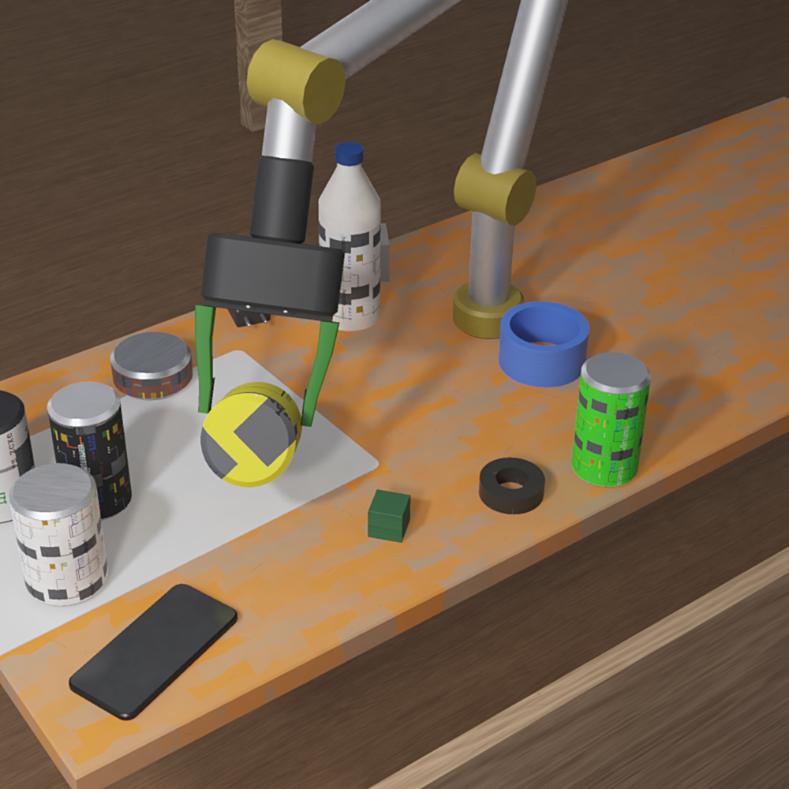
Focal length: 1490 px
the depth at the surface at (85, 420)? Measure in cm. Spell it out.
Answer:
One hundred thirty-four centimetres
Is the camera closer to the can at pixel (93, 440) than to the bottle at pixel (354, 236)?
Answer:
Yes
Measure the bottle at pixel (354, 236) to the can at pixel (93, 440), straight line. Measure in cm. Spell it out.
Answer:
Forty centimetres
What distance is the surface at (249, 529) from the camera at? Measure in cm. Spell it out.
Answer:
One hundred forty centimetres
